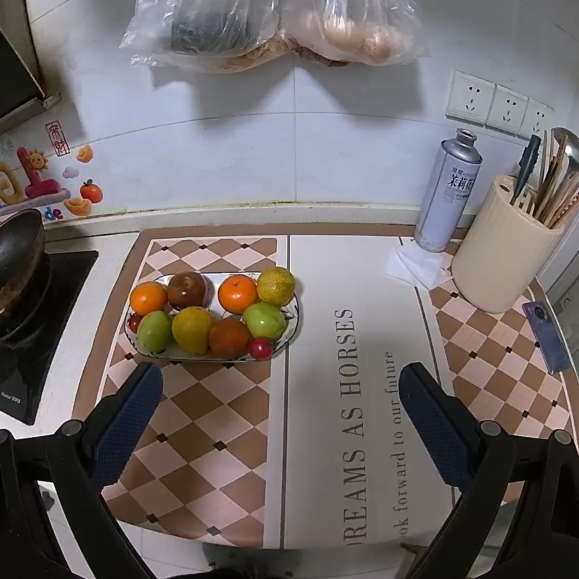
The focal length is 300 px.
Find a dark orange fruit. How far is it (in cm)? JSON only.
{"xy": [229, 337], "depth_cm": 36.9}
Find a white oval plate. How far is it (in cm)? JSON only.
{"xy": [293, 324], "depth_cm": 42.1}
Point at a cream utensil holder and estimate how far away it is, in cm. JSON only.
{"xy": [502, 252], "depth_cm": 35.8}
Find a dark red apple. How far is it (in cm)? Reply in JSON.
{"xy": [186, 289], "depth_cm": 42.3}
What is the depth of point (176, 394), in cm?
38.1
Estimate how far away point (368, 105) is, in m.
0.406
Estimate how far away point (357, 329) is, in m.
0.439
